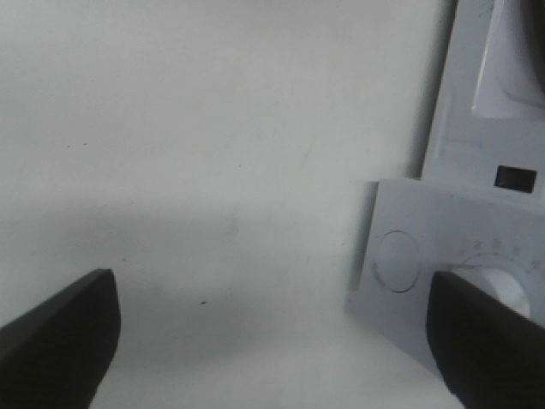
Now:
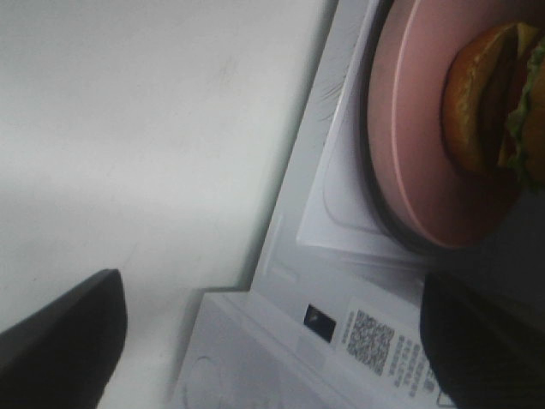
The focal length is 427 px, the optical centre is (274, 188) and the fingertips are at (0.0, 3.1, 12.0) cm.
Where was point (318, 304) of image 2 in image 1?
[511, 163]
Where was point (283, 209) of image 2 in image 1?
[450, 90]
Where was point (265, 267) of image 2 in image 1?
[436, 149]
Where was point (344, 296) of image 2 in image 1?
[544, 144]
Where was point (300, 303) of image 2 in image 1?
[486, 169]
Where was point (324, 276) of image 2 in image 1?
[514, 135]
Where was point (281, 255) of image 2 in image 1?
[455, 132]
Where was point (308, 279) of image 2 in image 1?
[493, 144]
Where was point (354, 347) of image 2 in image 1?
out of view
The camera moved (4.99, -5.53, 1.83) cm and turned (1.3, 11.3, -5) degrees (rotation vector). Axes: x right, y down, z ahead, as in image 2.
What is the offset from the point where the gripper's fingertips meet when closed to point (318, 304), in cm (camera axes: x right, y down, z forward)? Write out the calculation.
Match in image 1: (511, 163)
Lens distortion: small
Corrected for the turn = (511, 163) rotated by (-1.3, -11.3, 5) degrees = (411, 190)
Shift in y = 190 − 304 = -114 px
Pixels from centre = 190 − 188 = 2 px
Depth = (focal length × move down − pixels from centre × move ahead) / shift = (427 × (-5.53) − 2 × 1.83) / (-114) = (-2361.31 − 3.66) / (-114) = -2364.97 / (-114) = 20.7 cm
Right of the camera = (x − centre x) × depth / focal length = (318 − 274) × 20.7 / 427 = 2.1 cm
Down from the camera = (y − centre y) × depth / focal length = (304 − 188) × 20.7 / 427 = 5.6 cm
Offset = (right, down, depth) − fingertips = (2.1, 5.6, 20.7) − (0.0, 3.1, 12.0) = (2.1, 2.5, 8.7) cm
Between the fingers? no
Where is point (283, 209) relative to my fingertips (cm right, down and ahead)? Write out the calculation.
Match in image 1: (450, 90)
Lens distortion: small
Corrected for the turn = (450, 90) rotated by (-1.3, -11.3, 5) degrees = (364, 117)
Shift in y = 117 − 209 = -92 px
Pixels from centre = 117 − 188 = -71 px
Depth = (focal length × move down − pixels from centre × move ahead) / shift = (427 × (-5.53) − (-71) × 1.83) / (-92) = (-2361.31 − (-129.93)) / (-92) = -2231.38 / (-92) = 24.3 cm
Right of the camera = (x − centre x) × depth / focal length = (283 − 274) × 24.3 / 427 = 0.5 cm
Down from the camera = (y − centre y) × depth / focal length = (209 − 188) × 24.3 / 427 = 1.2 cm
Offset = (right, down, depth) − fingertips = (0.5, 1.2, 24.3) − (0.0, 3.1, 12.0) = (0.5, -1.9, 12.3) cm
Between the fingers? no
